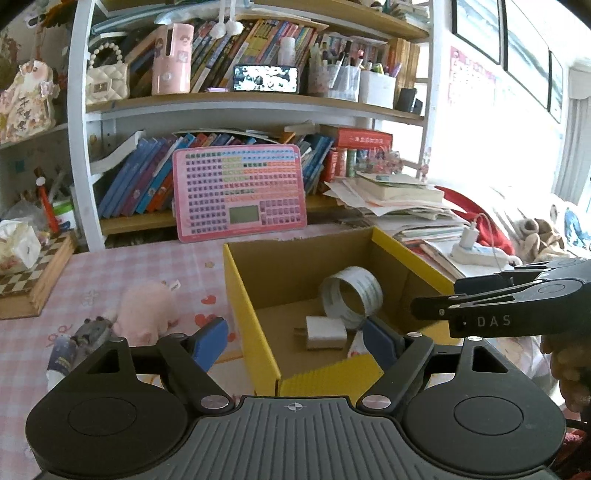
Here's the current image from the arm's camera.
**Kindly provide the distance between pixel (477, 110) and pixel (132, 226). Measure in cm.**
About 167.9 cm.

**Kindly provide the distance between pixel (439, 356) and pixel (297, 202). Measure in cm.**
About 63.0 cm.

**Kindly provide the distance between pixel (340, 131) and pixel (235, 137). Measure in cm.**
About 32.0 cm.

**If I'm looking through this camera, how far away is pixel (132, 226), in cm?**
About 56.8 cm.

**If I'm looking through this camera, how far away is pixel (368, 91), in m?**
About 0.614 m.

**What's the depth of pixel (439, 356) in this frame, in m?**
About 0.082 m.

